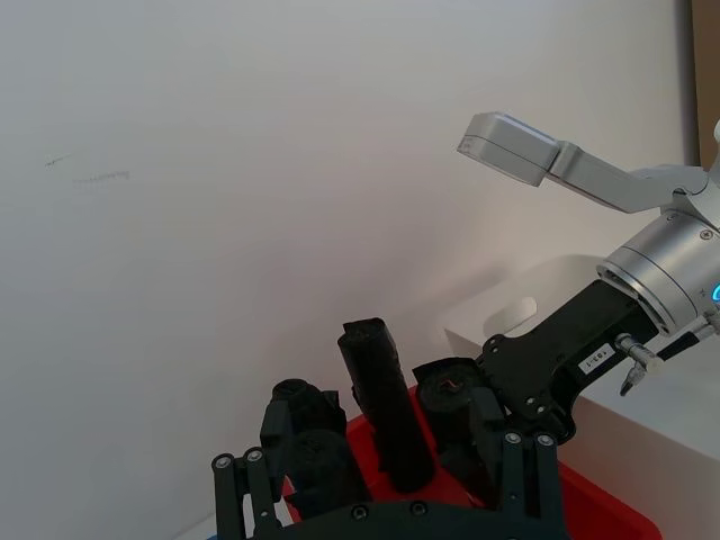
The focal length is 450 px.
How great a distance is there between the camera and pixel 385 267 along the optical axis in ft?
1.685

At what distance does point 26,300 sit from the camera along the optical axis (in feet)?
1.186

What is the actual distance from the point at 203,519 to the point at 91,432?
14.4cm

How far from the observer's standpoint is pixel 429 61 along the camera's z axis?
1.658ft

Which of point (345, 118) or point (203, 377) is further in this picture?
point (345, 118)

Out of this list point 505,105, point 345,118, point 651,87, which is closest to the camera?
point 345,118

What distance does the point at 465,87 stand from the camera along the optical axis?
532 mm

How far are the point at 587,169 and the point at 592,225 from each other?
488 mm

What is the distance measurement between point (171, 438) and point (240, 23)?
0.399 metres

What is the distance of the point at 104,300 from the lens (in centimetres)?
38.7

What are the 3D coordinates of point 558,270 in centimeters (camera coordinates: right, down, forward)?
(22.9, 0.8, 51.6)

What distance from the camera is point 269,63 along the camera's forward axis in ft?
1.404

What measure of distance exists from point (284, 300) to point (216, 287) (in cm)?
7.0

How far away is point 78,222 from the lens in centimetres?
37.3

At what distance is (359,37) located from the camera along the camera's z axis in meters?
0.465

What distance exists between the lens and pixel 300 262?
0.467 metres

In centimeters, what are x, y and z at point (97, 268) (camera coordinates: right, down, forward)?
(-23.0, 0.4, 38.2)

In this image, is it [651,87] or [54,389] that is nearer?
[54,389]

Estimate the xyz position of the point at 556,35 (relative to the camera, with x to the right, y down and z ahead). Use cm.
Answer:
(25.8, -30.2, 58.3)

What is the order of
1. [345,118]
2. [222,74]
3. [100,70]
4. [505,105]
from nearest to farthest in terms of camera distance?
1. [100,70]
2. [222,74]
3. [345,118]
4. [505,105]

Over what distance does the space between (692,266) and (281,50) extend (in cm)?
38.5

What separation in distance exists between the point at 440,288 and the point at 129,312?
34.5cm

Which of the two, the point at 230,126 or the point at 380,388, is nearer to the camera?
the point at 380,388
